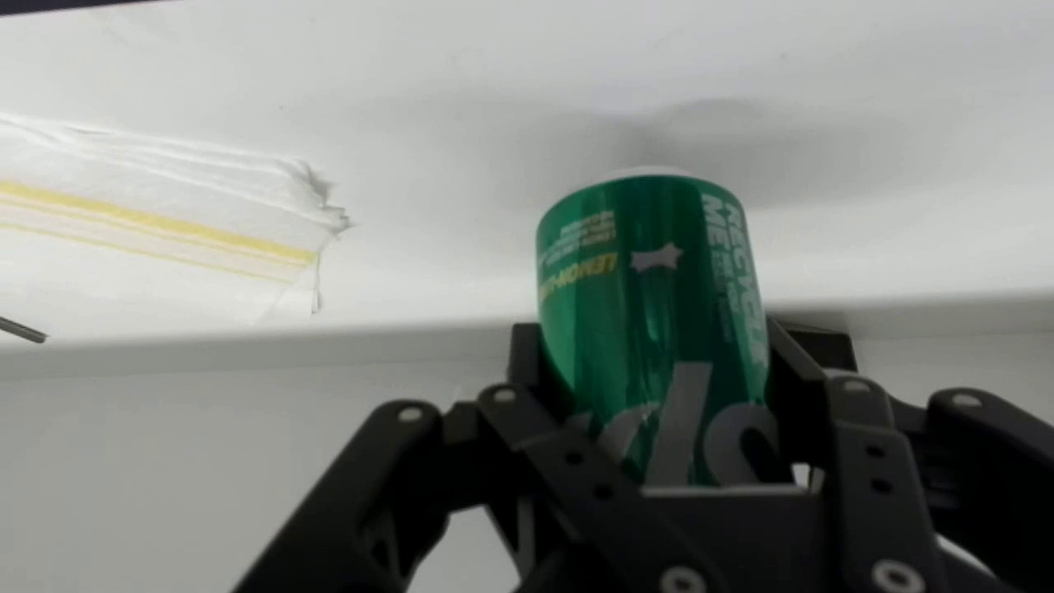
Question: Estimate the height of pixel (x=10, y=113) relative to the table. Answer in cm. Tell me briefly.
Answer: Relative to the table, the height of pixel (x=10, y=113) is 0.0 cm.

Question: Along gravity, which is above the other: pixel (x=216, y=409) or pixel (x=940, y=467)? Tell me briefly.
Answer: Of pixel (x=216, y=409) and pixel (x=940, y=467), pixel (x=940, y=467) is higher.

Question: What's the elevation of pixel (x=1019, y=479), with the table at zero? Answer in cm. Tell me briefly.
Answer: Relative to the table, the height of pixel (x=1019, y=479) is 11.0 cm.

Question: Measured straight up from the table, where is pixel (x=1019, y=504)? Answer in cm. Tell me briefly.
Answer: Pixel (x=1019, y=504) is 11.4 cm above the table.

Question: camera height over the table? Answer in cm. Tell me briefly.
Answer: The camera is 11.6 cm above the table.

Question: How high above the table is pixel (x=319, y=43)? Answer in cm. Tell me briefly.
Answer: Relative to the table, the height of pixel (x=319, y=43) is 0.0 cm.

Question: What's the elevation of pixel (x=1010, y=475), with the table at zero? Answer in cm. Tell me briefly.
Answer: Measured up from the table, pixel (x=1010, y=475) is at 10.9 cm.

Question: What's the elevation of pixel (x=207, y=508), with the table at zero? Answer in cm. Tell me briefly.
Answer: Relative to the table, the height of pixel (x=207, y=508) is 9.9 cm.

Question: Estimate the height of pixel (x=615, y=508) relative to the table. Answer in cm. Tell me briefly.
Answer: Pixel (x=615, y=508) is 11.4 cm above the table.

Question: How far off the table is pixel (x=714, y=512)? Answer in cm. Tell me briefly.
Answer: Pixel (x=714, y=512) is 11.5 cm above the table.

